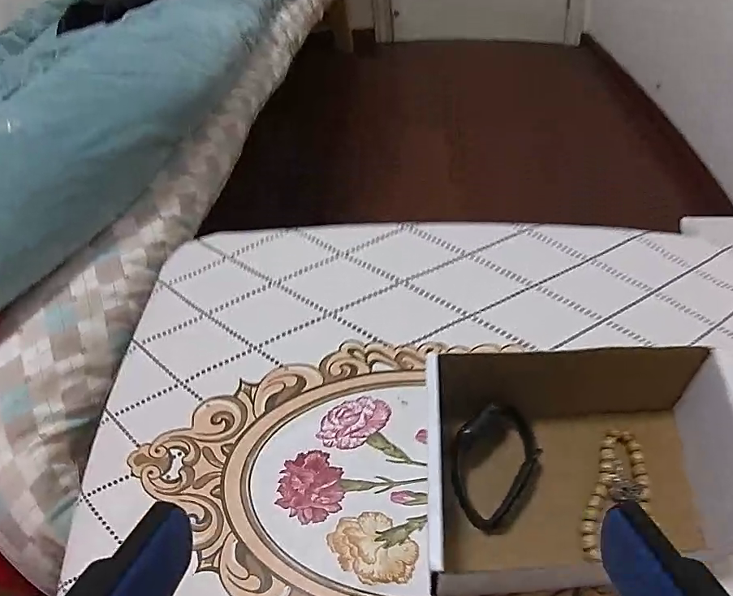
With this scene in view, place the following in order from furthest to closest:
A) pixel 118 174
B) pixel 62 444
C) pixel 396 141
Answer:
pixel 396 141, pixel 118 174, pixel 62 444

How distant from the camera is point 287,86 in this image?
1.763m

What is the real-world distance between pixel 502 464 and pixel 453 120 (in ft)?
4.467

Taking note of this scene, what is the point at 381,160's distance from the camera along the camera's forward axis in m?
1.330

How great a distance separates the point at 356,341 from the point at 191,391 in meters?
0.128

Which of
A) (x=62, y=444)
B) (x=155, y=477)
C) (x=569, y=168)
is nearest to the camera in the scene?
(x=155, y=477)

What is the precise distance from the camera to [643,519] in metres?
0.087

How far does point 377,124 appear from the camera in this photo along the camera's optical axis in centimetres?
147.8

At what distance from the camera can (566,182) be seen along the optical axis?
1.211 metres

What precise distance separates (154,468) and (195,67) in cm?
47.9

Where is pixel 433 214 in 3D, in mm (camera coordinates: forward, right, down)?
(1154, 154, -197)

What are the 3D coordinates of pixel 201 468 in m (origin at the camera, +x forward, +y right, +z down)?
(0.303, -0.111, 0.110)

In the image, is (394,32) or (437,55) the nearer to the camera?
(437,55)

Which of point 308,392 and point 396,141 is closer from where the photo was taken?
point 308,392

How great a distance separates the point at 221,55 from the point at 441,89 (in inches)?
46.54

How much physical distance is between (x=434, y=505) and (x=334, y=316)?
20.0cm

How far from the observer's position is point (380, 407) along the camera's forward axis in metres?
0.323

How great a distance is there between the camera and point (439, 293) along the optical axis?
0.386 metres

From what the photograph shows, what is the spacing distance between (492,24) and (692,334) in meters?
2.065

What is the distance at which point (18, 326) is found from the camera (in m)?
0.368

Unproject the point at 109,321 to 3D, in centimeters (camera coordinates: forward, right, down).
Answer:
(41.8, -23.9, 1.5)

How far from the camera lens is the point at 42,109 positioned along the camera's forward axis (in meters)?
0.401
